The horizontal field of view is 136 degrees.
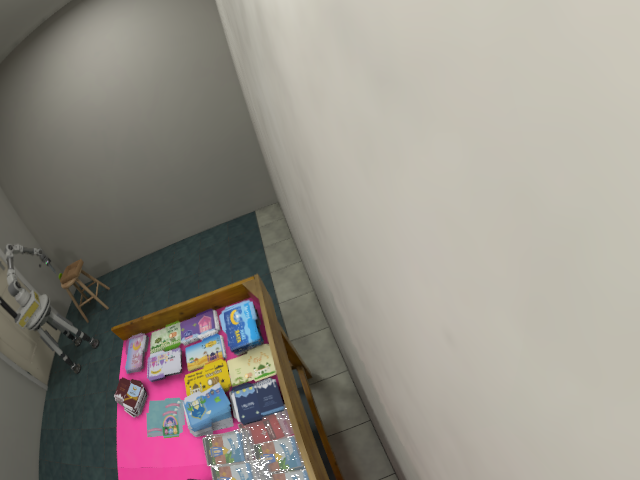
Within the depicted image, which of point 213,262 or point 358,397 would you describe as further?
point 213,262

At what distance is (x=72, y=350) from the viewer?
163.0 centimetres

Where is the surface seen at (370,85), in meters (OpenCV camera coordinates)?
(0.019, -0.058, 0.089)

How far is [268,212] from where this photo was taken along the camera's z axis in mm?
2537

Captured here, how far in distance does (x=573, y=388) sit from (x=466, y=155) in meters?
0.065

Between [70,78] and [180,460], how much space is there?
2.638 m

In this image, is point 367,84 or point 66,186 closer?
point 367,84

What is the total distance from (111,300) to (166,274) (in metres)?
0.717

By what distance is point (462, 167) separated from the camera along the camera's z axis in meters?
0.062

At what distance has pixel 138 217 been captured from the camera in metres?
2.207

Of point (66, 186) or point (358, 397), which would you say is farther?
point (66, 186)

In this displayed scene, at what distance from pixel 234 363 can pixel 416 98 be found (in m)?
0.766

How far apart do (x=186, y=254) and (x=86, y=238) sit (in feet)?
4.025

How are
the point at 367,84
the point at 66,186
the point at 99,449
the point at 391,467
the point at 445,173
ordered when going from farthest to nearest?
the point at 66,186, the point at 99,449, the point at 391,467, the point at 367,84, the point at 445,173

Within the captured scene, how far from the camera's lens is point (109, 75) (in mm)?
1390

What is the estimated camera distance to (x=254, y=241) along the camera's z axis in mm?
2250

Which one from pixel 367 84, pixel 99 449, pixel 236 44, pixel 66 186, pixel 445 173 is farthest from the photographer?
pixel 66 186

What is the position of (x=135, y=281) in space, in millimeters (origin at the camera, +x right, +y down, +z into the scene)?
(-1797, 404, 2182)

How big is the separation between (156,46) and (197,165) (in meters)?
1.116

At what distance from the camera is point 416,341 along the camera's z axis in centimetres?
14.4

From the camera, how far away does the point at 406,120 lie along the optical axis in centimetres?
7.8

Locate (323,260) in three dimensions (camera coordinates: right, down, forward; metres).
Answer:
(0.006, 0.037, 0.489)

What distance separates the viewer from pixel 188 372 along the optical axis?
2.221 ft
